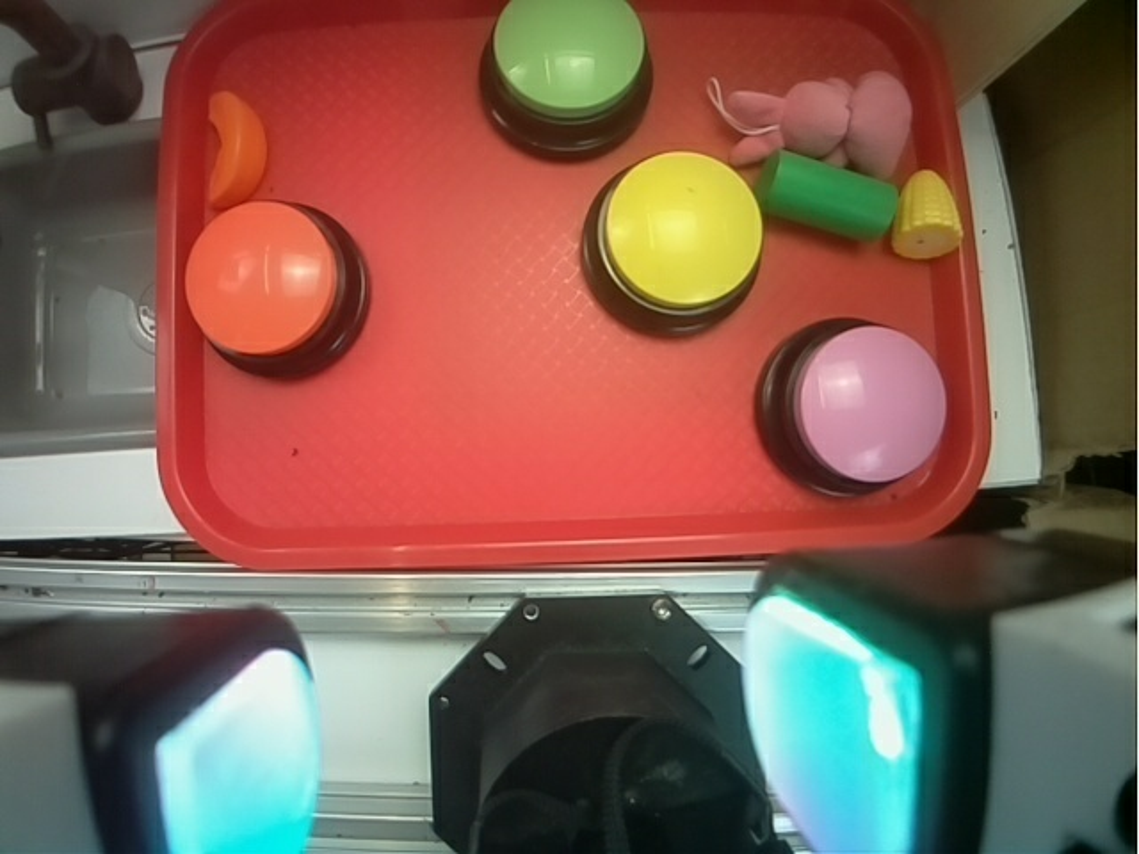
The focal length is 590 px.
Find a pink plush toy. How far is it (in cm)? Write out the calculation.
Pixel: (823, 120)
Endpoints: (732, 125), (910, 125)
Size in the image = 910 - 732 = 178 px
Physical size: about 8.5 cm
Distance from the camera = focal length * physical size / size in the image = 590 * 8.5 / 178 = 28.2 cm
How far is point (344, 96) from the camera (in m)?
0.29
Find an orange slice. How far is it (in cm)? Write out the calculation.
Pixel: (237, 146)
Endpoints: (218, 151), (268, 152)
Size in the image = sqrt((268 - 218)^2 + (152 - 151)^2) = 50 px
Physical size: about 2.4 cm
Distance from the camera = focal length * physical size / size in the image = 590 * 2.4 / 50 = 28.3 cm
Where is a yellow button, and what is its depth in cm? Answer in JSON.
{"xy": [677, 230], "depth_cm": 26.1}
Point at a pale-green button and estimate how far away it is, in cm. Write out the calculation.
Pixel: (566, 59)
Endpoints: (483, 79), (650, 79)
Size in the image = 650 - 483 = 167 px
Physical size: about 8.1 cm
Distance from the camera = focal length * physical size / size in the image = 590 * 8.1 / 167 = 28.6 cm
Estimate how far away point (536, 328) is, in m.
0.29
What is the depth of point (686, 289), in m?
0.26
